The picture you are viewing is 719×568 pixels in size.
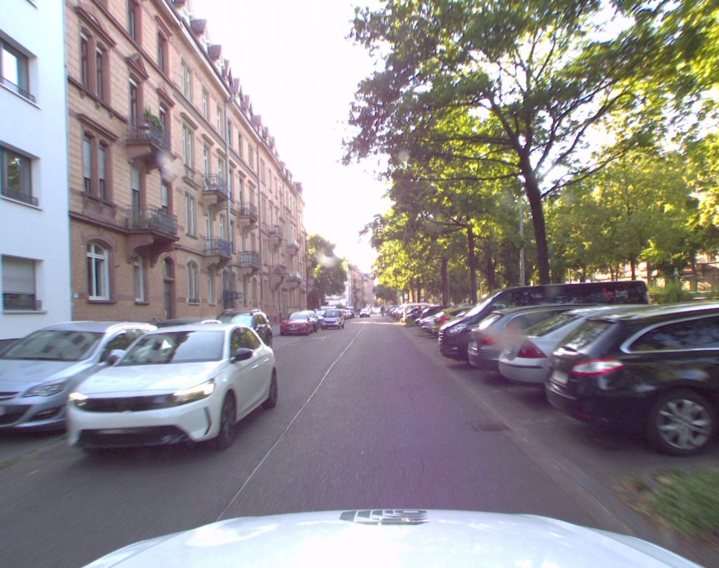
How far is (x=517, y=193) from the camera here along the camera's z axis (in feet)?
70.6

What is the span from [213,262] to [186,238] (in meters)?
3.10

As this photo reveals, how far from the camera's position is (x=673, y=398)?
5066 mm

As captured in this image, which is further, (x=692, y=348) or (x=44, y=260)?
(x=44, y=260)

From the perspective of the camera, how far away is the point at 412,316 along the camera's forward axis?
42.2 metres

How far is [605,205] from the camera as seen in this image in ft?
105

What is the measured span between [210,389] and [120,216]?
56.9 feet

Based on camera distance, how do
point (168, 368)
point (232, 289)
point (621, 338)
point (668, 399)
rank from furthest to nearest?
point (232, 289)
point (168, 368)
point (621, 338)
point (668, 399)

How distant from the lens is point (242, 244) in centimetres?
4053

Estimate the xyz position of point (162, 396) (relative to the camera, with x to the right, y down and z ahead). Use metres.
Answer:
(-2.10, 1.19, 5.69)

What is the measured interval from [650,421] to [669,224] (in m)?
27.1

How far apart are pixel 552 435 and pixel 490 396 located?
2.88 metres

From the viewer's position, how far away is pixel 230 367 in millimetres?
6644

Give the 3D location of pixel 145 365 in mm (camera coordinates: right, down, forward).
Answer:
(-2597, 983, 6491)

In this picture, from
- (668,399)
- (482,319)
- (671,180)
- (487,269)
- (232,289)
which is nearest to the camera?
(668,399)

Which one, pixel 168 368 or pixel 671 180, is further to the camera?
pixel 671 180

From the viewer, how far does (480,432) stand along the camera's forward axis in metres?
6.51

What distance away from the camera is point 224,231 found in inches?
1412

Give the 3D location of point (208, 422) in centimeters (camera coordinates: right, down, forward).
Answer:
(-165, 150, 579)

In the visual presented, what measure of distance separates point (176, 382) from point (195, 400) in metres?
0.29

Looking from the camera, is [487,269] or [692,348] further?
[487,269]

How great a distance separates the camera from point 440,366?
13.7 metres

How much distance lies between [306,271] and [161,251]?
51017 millimetres
